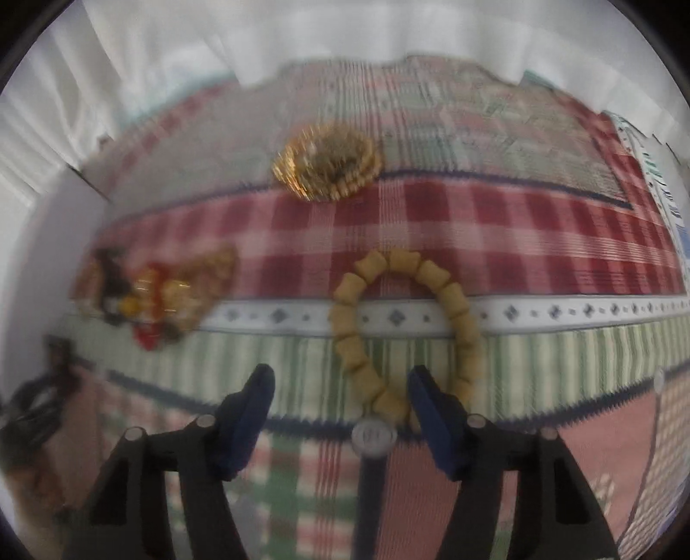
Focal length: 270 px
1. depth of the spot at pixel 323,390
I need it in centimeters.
about 13.0 centimeters
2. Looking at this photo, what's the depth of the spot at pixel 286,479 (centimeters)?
about 11.7 centimeters
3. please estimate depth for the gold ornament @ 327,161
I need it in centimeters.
about 17.4 centimeters
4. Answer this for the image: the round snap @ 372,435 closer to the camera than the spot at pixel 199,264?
yes
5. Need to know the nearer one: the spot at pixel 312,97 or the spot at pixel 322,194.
the spot at pixel 322,194
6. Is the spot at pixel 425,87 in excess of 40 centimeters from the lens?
no
